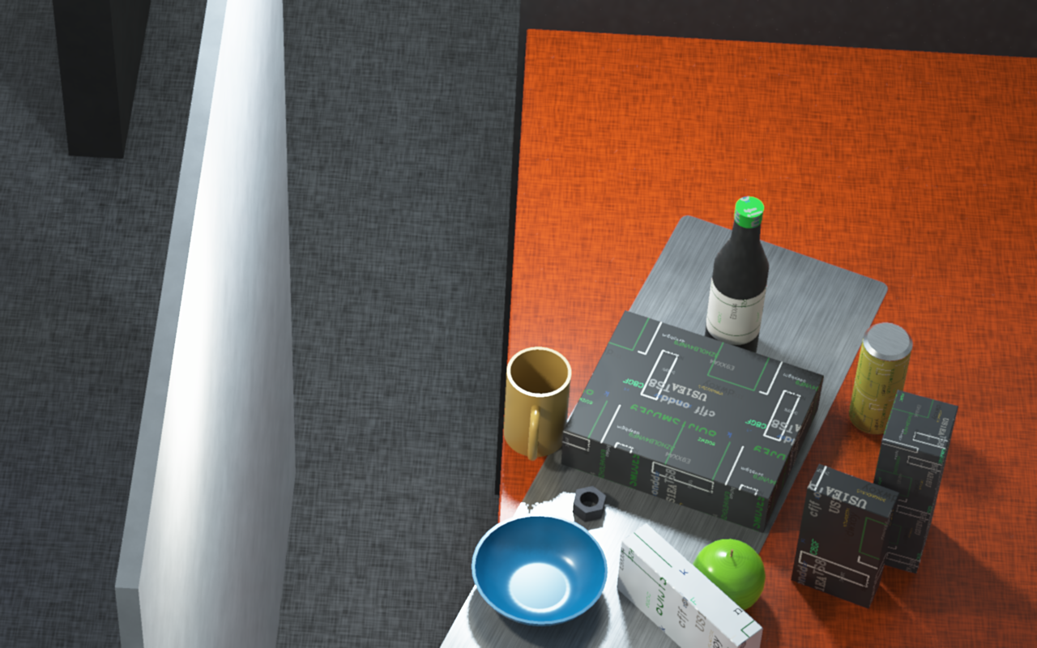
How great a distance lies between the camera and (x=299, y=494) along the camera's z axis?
444.4cm

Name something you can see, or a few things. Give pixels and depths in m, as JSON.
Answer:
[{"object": "bottle", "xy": [740, 281], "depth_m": 3.298}]

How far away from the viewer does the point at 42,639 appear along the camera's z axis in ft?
13.986

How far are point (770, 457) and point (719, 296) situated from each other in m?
0.196

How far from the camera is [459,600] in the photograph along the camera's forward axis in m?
4.333

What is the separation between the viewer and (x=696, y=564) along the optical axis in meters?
3.162

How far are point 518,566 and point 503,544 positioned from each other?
28mm

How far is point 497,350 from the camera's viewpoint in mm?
4636

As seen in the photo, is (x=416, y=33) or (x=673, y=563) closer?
(x=673, y=563)

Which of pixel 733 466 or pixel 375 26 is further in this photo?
pixel 375 26

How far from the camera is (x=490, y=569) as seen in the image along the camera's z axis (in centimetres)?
319.6

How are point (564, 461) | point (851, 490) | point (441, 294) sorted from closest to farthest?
1. point (851, 490)
2. point (564, 461)
3. point (441, 294)

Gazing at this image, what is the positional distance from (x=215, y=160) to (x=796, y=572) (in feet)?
2.441

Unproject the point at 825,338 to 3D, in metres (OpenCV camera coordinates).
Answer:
(0.345, 0.017, 3.438)

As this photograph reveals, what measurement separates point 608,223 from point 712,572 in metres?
0.553

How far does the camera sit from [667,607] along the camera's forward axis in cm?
313.6

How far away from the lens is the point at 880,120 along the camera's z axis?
3.667 metres

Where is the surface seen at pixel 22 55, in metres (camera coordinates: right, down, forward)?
(-0.810, -0.439, 5.007)
